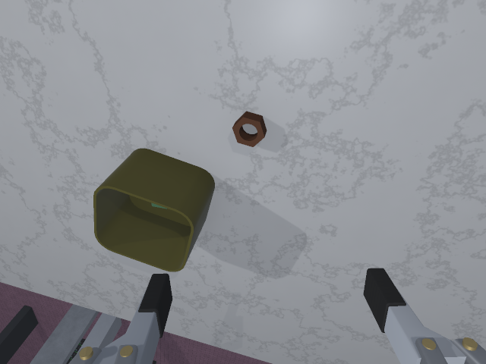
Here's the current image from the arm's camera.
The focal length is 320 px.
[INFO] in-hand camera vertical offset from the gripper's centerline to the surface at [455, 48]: 4 inches up
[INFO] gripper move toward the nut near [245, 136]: 0 inches left; 1 inch up; 9 inches forward
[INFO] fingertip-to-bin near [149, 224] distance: 13 inches
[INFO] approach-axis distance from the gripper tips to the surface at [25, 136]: 12 inches
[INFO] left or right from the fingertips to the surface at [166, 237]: left
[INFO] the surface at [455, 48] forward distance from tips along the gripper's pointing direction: 7 inches
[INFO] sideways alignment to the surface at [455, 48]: 7 inches right
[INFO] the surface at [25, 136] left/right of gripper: left
